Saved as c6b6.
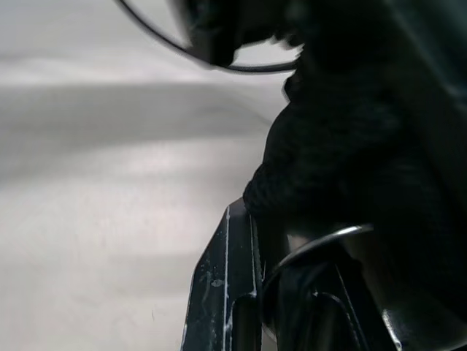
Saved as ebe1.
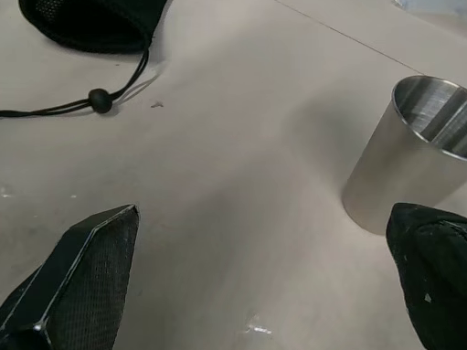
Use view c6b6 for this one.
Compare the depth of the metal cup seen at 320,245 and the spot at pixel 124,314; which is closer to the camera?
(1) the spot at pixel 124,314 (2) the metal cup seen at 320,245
2
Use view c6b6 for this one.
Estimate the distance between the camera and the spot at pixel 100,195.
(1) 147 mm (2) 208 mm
1
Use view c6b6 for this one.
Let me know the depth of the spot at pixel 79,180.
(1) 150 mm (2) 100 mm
1
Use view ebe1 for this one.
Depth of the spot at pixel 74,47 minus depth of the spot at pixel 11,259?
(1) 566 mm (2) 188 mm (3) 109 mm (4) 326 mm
3
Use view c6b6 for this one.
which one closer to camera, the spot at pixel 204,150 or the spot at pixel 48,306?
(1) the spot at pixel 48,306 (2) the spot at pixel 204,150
1
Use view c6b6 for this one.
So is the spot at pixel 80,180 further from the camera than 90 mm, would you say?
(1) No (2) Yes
2
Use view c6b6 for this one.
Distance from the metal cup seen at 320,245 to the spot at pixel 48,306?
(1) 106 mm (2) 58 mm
1
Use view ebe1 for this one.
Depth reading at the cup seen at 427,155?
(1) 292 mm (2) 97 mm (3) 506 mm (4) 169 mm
4
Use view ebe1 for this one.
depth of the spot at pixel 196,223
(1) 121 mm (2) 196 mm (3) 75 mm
2
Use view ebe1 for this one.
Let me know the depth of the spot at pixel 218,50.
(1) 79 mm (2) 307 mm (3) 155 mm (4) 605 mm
2
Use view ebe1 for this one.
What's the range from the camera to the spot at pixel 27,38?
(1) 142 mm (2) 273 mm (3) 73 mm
2
